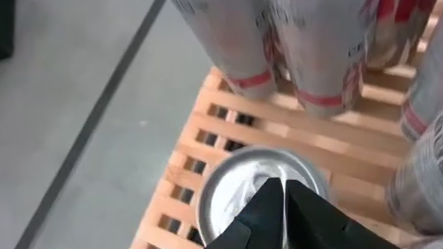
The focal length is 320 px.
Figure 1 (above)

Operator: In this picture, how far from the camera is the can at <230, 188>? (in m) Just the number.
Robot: 0.14
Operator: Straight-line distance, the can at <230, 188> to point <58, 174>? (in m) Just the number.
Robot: 1.68
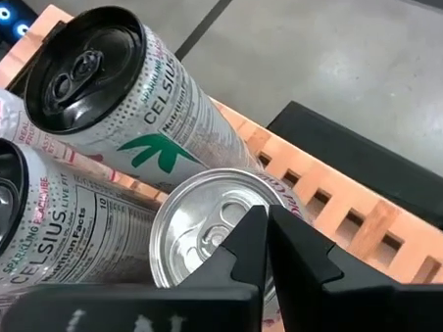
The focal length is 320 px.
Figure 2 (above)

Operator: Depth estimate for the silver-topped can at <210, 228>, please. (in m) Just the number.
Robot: 0.12
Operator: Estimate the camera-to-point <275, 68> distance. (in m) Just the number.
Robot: 1.46
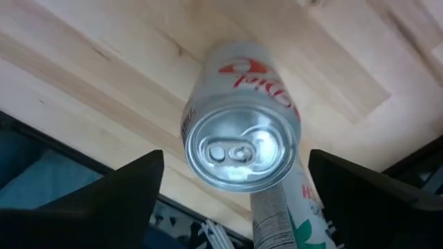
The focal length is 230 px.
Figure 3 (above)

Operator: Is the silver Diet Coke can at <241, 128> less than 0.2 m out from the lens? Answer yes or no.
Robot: yes
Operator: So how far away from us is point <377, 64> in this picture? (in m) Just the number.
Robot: 0.20
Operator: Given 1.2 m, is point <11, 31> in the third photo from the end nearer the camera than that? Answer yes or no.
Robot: no
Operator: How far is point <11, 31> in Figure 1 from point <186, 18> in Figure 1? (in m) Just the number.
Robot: 2.29
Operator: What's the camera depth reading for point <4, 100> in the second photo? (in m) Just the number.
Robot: 0.20
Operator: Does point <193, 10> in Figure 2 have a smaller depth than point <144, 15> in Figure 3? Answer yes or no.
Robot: no
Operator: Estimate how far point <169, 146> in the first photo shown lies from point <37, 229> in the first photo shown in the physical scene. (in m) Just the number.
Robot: 0.73
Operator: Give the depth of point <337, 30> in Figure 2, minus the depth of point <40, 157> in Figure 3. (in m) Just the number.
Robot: 1.14
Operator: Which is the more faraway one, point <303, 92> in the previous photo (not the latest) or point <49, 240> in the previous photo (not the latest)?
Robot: point <303, 92> in the previous photo (not the latest)
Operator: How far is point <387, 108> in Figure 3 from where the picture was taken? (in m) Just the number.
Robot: 0.22
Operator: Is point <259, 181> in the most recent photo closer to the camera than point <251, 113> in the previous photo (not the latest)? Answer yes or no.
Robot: yes
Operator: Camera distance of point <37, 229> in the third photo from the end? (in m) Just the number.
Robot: 1.53
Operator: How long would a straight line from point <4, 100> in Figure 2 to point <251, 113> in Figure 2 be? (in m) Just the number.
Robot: 1.27
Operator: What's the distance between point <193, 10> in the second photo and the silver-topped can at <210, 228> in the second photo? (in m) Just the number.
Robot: 1.88
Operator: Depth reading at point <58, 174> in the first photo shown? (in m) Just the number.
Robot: 1.61
